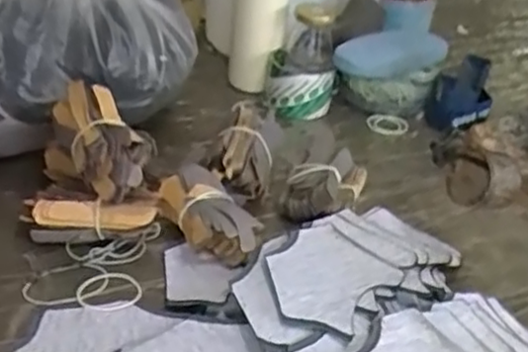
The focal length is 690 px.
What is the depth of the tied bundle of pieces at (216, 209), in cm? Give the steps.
Edge pixels: (169, 176), (246, 260)
Actual size ≈ 10.3 cm
Size in the image = √((246 - 169)² + (260 - 176)²) = 114 px
Depth = focal length · actual size / size in the image = 690 · 10.3 / 114 = 62.3 cm
